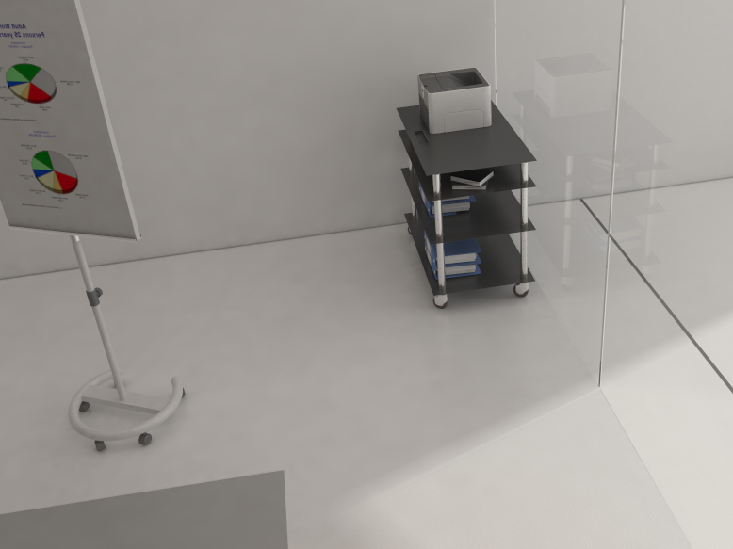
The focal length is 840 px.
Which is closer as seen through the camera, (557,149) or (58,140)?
(58,140)

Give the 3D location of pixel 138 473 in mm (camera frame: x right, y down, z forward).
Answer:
(-1025, 891, 3784)

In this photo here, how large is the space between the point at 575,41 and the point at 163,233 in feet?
9.62

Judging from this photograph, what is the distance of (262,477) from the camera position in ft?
12.1

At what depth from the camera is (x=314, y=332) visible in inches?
180

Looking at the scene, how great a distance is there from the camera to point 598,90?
3406 mm

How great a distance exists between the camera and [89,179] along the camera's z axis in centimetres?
337

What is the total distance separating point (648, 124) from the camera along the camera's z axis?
2.98m

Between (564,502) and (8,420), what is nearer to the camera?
(564,502)

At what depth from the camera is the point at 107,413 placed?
415cm

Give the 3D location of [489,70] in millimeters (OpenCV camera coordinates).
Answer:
(752, -1250, 5067)

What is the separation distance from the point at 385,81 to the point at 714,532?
3.13 m

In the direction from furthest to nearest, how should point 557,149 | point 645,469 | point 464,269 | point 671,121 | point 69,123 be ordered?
point 464,269, point 557,149, point 645,469, point 69,123, point 671,121

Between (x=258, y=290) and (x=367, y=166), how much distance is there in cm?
107

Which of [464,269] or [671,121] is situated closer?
[671,121]

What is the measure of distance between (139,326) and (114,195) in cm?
156

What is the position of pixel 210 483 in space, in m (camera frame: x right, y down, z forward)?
(-0.68, 0.91, 3.68)

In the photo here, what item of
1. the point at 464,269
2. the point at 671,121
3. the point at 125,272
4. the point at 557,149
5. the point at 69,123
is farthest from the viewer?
the point at 125,272

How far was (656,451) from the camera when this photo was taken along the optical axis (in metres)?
3.39

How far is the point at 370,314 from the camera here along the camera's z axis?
467 cm

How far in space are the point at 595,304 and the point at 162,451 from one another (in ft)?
6.92

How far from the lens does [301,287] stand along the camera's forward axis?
498 cm

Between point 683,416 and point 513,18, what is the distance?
7.88 feet
